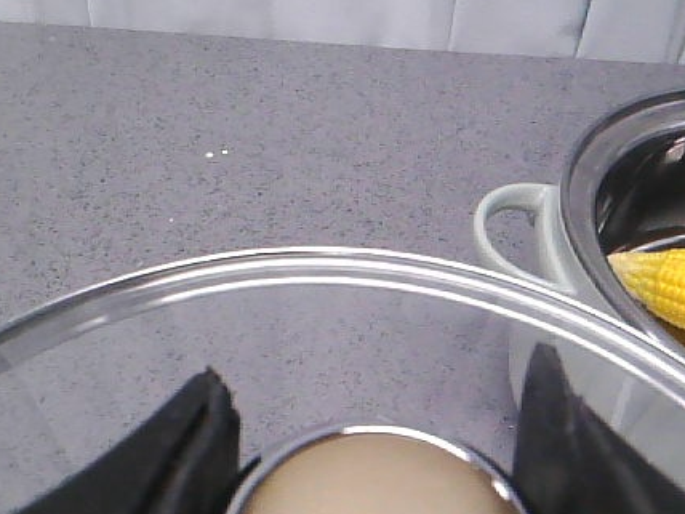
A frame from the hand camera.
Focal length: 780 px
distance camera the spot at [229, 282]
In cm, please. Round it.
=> That's 20 cm.
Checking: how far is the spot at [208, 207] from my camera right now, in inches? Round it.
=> Depth: 21 in.
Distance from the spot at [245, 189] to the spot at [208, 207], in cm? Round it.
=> Straight line: 3 cm.
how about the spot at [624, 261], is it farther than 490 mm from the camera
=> no
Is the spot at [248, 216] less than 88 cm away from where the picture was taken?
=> yes
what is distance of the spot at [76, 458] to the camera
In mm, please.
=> The spot at [76, 458] sits about 377 mm away.
